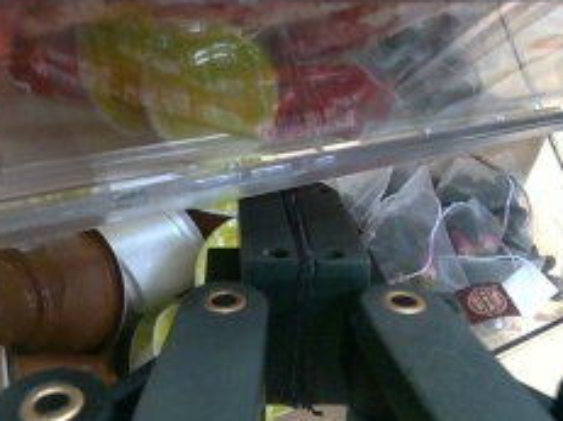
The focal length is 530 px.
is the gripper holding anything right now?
No, its jaws look closed together with nothing visible between them.

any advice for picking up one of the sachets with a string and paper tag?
Pinch it gently and lift slowly, since the mesh is soft and the strings could snag on its neighbours.

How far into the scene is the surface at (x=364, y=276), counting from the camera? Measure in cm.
8.7

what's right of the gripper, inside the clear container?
mesh tea bags with strings

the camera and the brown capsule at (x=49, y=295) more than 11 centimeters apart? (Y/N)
Y

